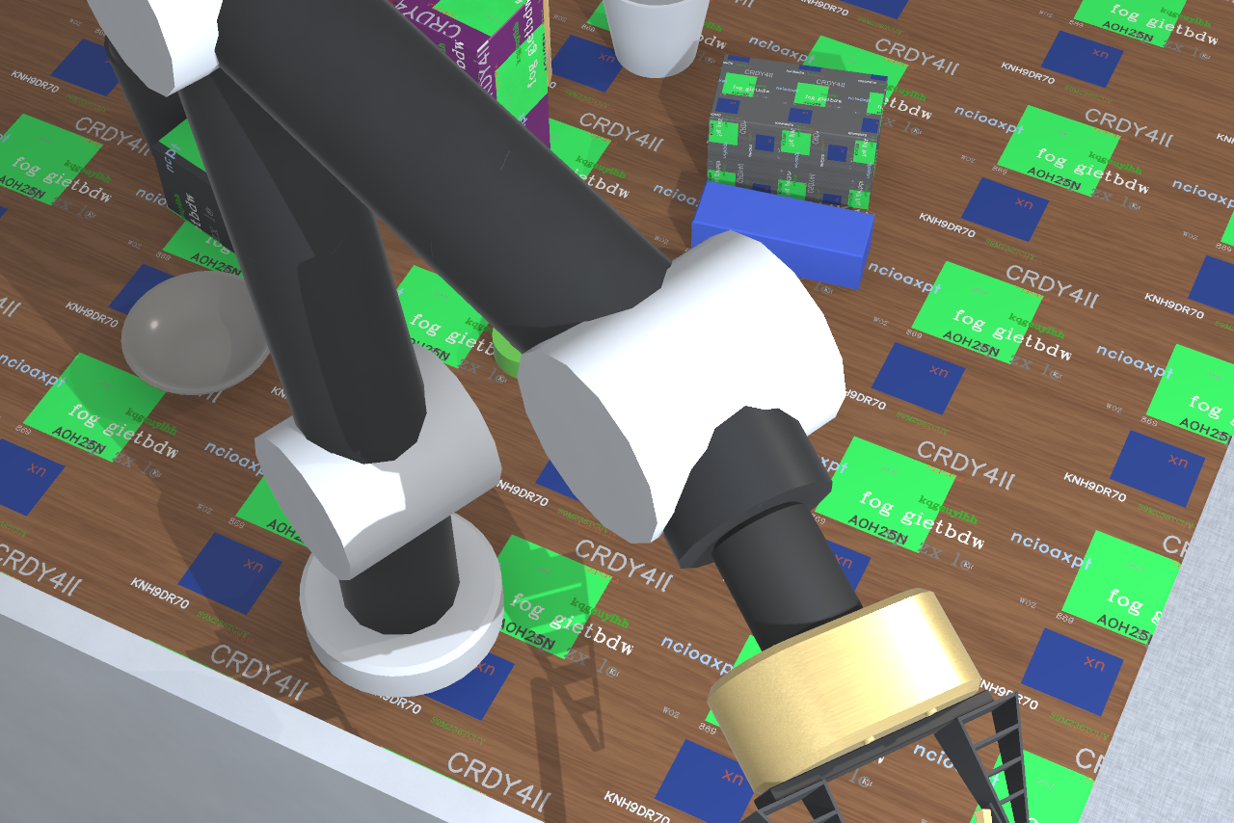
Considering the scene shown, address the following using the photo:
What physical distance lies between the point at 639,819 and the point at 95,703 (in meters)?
0.34

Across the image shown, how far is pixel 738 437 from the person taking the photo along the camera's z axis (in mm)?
875

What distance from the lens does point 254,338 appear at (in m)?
1.48

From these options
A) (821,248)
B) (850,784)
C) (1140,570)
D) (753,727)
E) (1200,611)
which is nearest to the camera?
(753,727)

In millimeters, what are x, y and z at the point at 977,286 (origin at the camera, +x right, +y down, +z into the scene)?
(257, -89, 1509)

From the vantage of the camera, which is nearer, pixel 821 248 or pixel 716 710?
pixel 716 710

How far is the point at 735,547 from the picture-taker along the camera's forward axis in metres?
0.88

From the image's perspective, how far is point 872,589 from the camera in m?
1.36

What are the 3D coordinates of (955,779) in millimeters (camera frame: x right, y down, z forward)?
(206, 223, 1285)

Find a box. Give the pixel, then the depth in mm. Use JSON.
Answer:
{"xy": [795, 130], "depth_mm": 1500}

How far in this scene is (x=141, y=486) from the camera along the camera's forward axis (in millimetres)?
1416

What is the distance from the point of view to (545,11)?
1.56 meters

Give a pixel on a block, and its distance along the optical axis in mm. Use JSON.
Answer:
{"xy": [790, 230], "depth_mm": 1492}

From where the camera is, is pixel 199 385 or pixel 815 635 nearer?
pixel 815 635

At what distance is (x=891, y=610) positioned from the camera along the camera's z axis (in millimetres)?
870

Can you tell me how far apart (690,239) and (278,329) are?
1.628 feet

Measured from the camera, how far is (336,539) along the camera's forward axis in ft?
3.83

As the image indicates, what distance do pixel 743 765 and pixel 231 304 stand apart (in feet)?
2.46

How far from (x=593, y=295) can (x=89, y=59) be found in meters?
0.89
